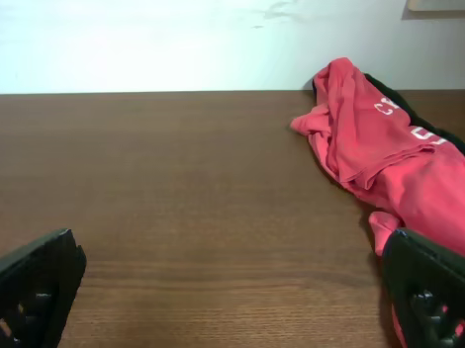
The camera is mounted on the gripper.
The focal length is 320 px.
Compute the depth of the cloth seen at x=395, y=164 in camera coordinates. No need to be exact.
I'd say 34 cm.
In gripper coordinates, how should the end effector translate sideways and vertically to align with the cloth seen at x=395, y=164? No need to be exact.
The gripper should go 17 cm right and 7 cm down.
